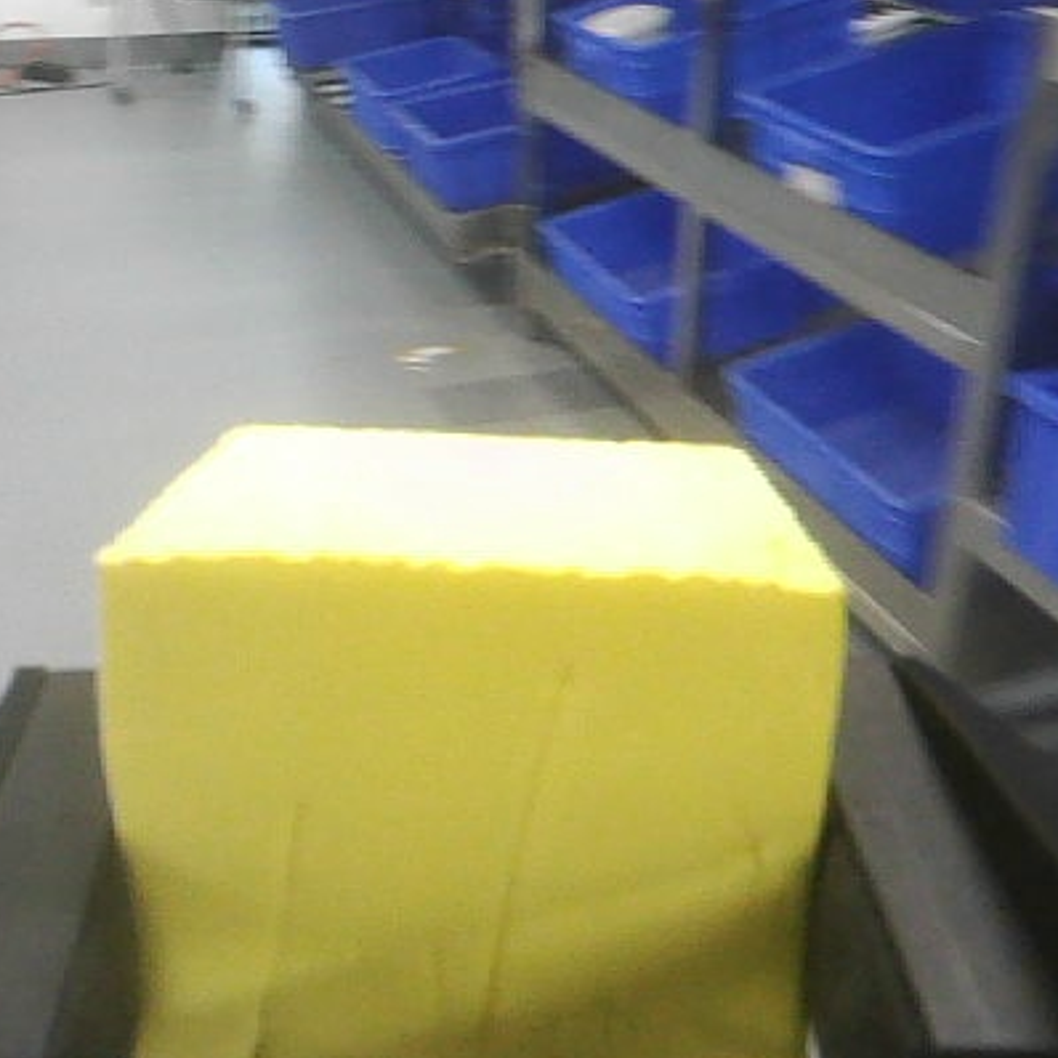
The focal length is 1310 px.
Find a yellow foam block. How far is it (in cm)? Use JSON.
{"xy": [469, 761], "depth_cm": 8.7}
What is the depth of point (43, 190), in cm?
340.3
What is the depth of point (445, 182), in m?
2.751
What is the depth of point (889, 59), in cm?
184.0
